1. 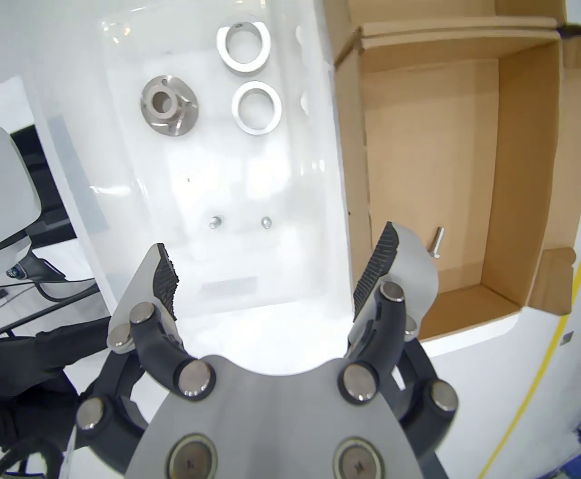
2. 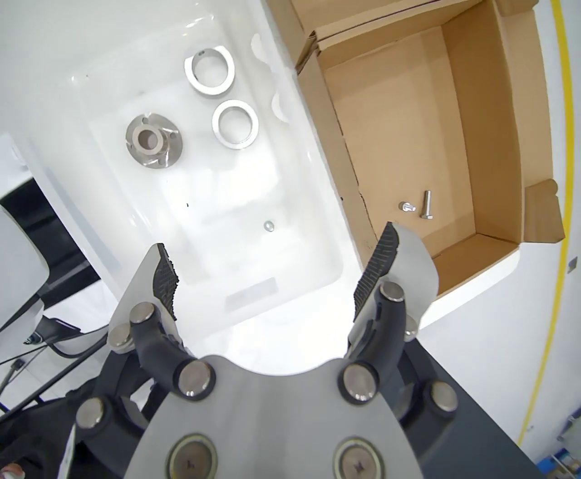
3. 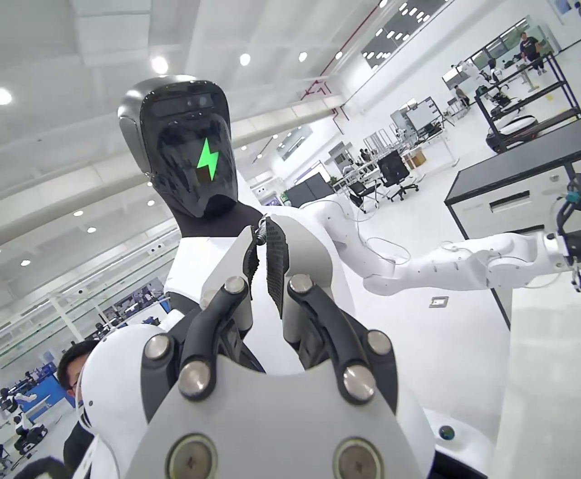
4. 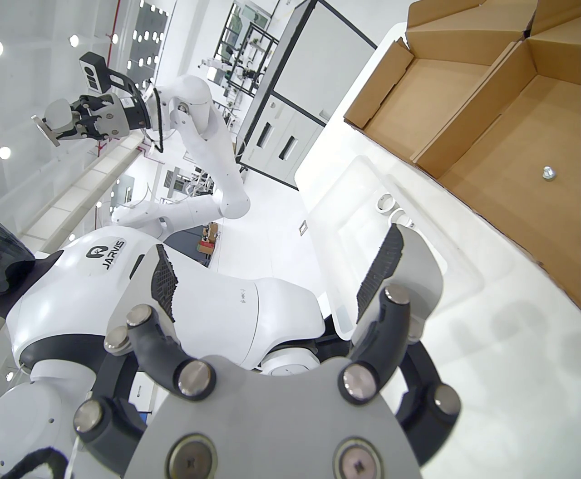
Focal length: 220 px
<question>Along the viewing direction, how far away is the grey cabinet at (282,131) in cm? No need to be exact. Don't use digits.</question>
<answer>One hundred two centimetres.</answer>
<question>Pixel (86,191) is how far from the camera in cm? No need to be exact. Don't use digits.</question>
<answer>Four hundred eighty-three centimetres.</answer>
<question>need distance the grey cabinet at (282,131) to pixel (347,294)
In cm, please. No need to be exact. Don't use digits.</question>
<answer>Eighty-five centimetres.</answer>
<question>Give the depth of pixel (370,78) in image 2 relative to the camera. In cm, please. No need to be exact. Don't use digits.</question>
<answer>Twenty-five centimetres.</answer>
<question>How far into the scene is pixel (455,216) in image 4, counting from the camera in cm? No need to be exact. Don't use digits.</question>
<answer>Thirty-two centimetres.</answer>
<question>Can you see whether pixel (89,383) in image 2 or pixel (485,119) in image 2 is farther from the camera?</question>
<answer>Pixel (89,383) in image 2.</answer>
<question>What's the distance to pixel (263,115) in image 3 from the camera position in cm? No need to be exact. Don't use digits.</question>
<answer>Six hundred fifty centimetres.</answer>
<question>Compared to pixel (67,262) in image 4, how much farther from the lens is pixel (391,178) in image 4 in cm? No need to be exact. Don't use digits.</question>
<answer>Nine centimetres.</answer>
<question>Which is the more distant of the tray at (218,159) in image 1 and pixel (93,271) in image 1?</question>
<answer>The tray at (218,159) in image 1.</answer>
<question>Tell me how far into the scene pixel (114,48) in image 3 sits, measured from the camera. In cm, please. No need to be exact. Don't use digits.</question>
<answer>Two hundred ninety-five centimetres.</answer>
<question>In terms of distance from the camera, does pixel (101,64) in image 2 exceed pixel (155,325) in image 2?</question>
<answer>Yes.</answer>
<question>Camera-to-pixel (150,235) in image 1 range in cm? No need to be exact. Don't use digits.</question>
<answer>Twenty-seven centimetres.</answer>
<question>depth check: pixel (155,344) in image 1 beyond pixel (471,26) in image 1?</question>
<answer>No.</answer>
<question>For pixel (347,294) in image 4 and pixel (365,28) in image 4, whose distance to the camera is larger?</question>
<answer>Pixel (365,28) in image 4.</answer>
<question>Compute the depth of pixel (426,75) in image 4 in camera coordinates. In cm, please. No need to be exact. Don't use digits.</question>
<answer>Forty-five centimetres.</answer>
